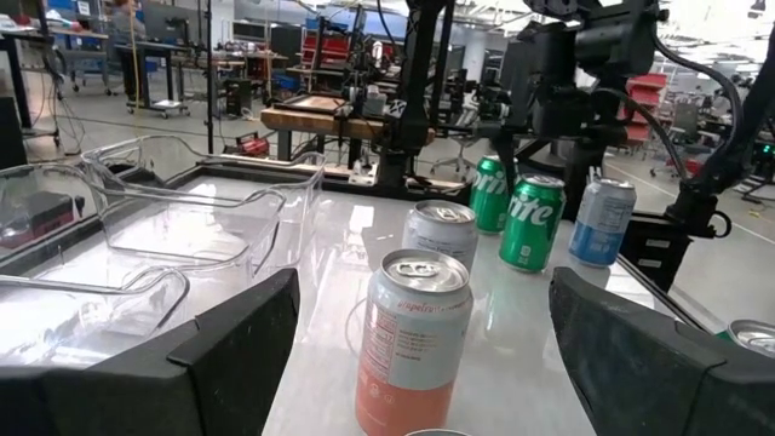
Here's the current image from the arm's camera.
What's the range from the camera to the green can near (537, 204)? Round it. 51 centimetres
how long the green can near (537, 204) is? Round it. 13 centimetres
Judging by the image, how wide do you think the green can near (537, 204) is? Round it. 7 centimetres
